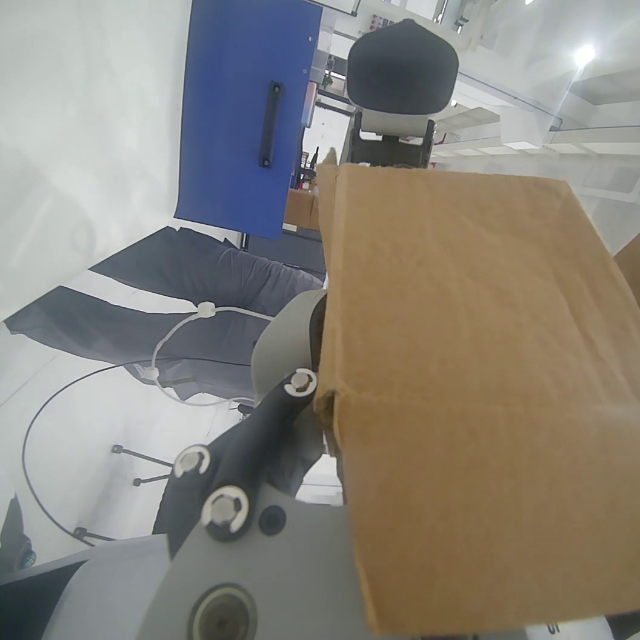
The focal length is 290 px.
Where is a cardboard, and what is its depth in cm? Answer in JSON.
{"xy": [302, 212], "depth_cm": 73.2}
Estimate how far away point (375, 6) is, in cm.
474.7
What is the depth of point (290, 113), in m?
0.512
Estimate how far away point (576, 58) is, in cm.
427.8
